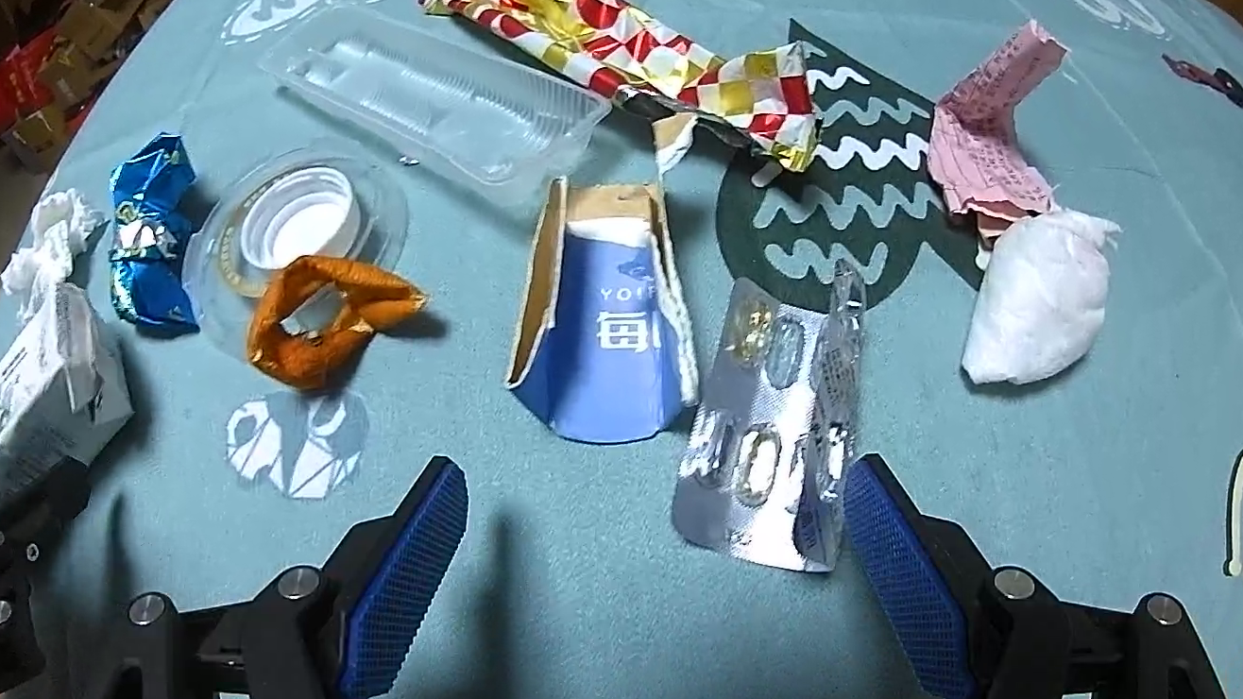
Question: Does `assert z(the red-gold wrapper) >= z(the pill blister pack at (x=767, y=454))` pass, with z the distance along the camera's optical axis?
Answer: Yes.

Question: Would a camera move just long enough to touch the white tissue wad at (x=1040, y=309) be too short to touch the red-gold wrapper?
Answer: Yes.

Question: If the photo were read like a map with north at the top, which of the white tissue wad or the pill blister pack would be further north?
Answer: The white tissue wad.

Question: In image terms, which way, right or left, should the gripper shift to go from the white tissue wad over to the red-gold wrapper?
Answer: Left.

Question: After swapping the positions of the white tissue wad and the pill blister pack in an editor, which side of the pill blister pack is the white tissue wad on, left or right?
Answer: Left.

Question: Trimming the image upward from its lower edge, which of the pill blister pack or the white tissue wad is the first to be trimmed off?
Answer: The pill blister pack.

